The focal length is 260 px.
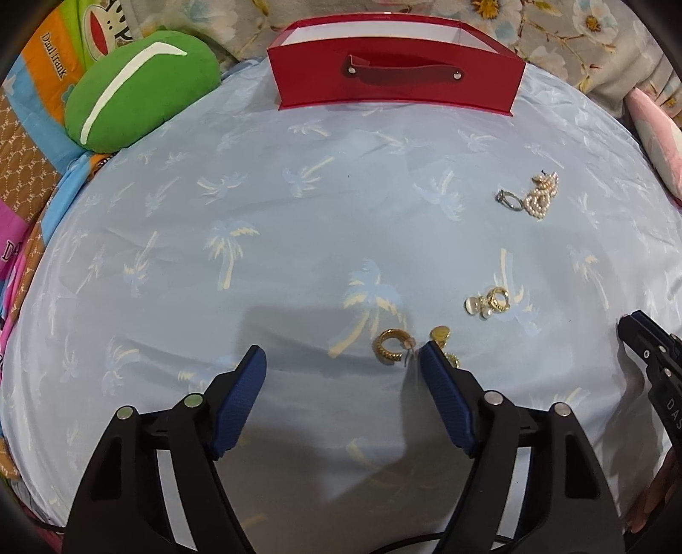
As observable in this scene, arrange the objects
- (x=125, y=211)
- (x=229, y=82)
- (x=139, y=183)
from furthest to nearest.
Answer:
(x=229, y=82) → (x=139, y=183) → (x=125, y=211)

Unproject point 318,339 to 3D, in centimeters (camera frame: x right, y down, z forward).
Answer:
(-1.1, 3.1, 12.7)

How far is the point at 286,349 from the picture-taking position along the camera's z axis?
0.13 m

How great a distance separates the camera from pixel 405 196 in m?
0.17

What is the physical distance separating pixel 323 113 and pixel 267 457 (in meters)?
0.32

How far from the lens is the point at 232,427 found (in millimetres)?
71

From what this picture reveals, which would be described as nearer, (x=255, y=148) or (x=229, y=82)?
(x=255, y=148)

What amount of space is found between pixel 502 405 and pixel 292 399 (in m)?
0.09

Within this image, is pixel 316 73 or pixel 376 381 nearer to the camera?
pixel 376 381

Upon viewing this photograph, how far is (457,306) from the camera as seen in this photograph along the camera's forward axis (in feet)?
0.43

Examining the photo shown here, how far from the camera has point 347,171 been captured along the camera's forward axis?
19.6 centimetres

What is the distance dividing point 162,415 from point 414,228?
0.534 ft

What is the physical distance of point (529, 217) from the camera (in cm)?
15.9

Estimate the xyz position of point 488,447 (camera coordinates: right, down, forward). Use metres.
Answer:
(0.038, 0.045, 0.050)

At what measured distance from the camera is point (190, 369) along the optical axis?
12.1 cm

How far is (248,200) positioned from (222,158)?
3.51 inches

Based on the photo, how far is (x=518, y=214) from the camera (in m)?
0.16

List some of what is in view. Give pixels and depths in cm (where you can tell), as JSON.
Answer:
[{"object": "green cushion", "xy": [140, 89]}, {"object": "silver ring", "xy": [509, 200]}, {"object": "gold hoop earring", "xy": [389, 346]}, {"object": "open red box", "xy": [397, 85], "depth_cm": 24.9}, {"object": "blue palm-print sheet", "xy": [298, 264], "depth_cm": 15.2}, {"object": "pearl bracelet", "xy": [541, 196]}]
